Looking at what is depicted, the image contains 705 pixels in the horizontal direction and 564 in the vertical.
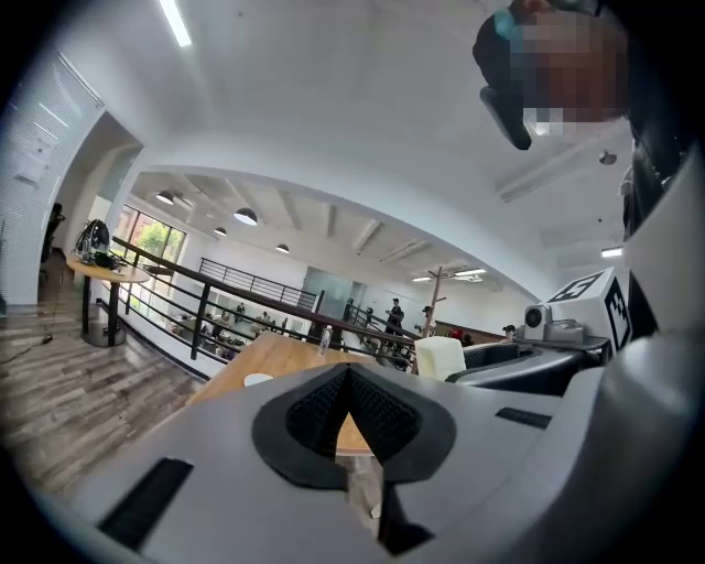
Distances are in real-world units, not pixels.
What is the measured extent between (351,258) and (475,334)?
18.144 feet

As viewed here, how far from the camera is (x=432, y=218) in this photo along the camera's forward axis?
5.525 ft

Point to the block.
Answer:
(441, 358)

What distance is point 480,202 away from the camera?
6.110 ft

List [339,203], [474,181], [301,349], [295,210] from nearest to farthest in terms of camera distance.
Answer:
[301,349], [339,203], [474,181], [295,210]

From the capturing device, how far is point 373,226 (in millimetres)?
4827

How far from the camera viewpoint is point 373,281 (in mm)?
7256

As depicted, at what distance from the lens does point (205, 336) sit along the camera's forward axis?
51.82 inches

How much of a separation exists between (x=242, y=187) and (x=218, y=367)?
5102 mm

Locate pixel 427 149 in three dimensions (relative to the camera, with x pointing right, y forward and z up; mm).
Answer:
(1045, 1752, 1769)

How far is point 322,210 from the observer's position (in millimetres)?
4995

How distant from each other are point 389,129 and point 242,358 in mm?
2786

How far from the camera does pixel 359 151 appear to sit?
1.627 m

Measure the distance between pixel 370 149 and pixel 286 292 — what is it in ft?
21.391

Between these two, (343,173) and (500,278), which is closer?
(343,173)

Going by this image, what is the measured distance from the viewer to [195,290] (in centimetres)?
567.9

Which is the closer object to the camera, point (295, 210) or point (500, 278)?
point (500, 278)

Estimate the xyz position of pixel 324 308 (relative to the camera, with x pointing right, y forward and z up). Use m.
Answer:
(-1.153, 7.444, -1.266)
